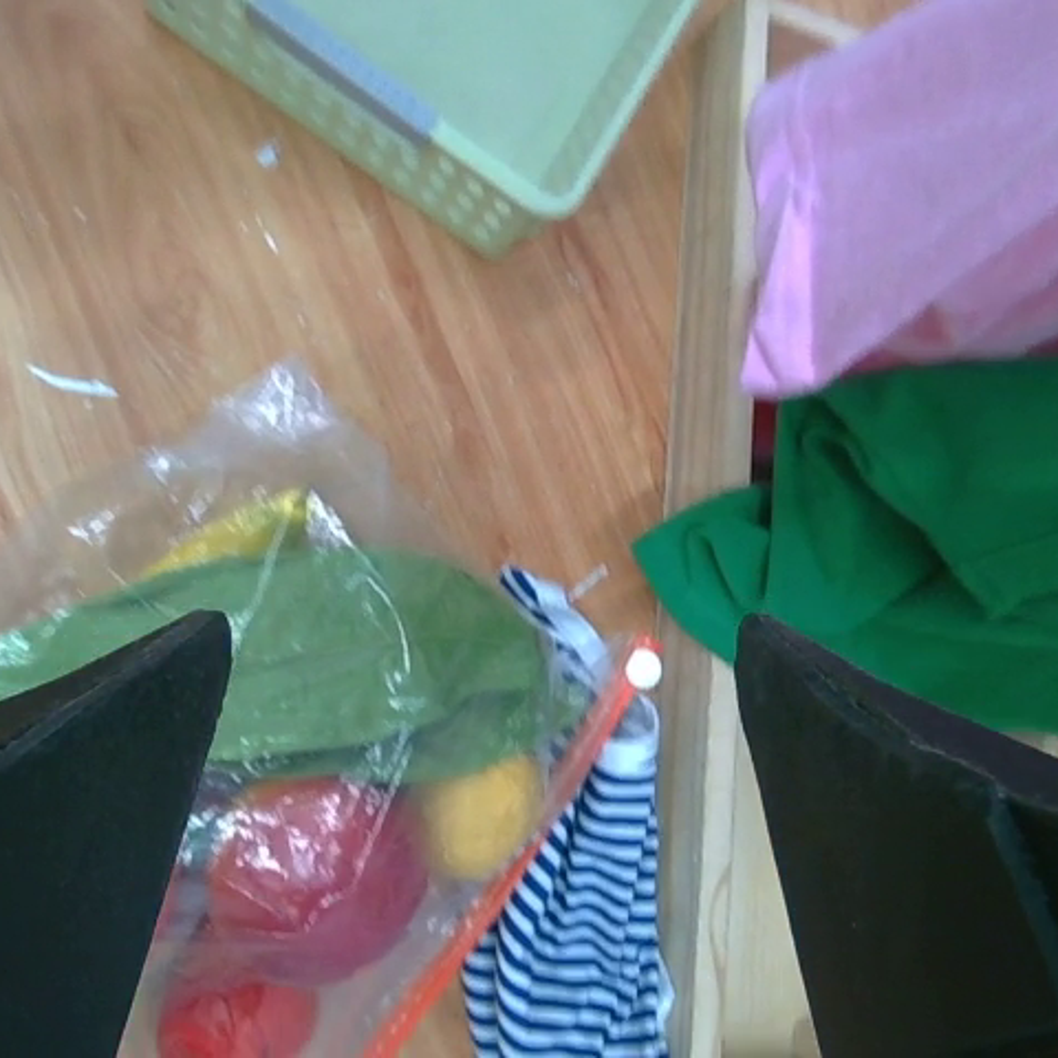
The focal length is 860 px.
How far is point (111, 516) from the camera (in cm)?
28.9
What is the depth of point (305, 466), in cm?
31.0
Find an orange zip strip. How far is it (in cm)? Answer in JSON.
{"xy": [618, 695], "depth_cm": 37.6}
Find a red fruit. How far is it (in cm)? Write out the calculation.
Location: (254, 1019)
Opposite edges: (162, 1020), (316, 1020)
Apparent size = 316 - 162 = 154 px
True size ~ 5.4 cm
Distance from the camera = focal length * true size / apparent size = 860 * 5.4 / 154 = 30.2 cm
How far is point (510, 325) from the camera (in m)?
0.43
